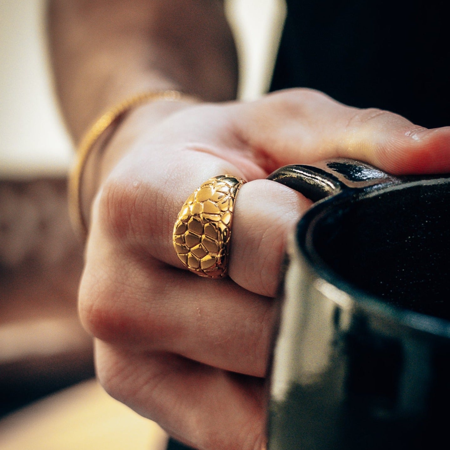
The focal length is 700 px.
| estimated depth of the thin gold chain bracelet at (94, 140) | 23.6 cm |
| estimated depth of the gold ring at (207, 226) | 14.3 cm |
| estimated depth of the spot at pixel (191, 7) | 30.7 cm |
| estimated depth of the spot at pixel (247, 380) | 16.5 cm |
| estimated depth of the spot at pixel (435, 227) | 12.4 cm |
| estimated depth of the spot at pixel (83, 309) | 17.1 cm |
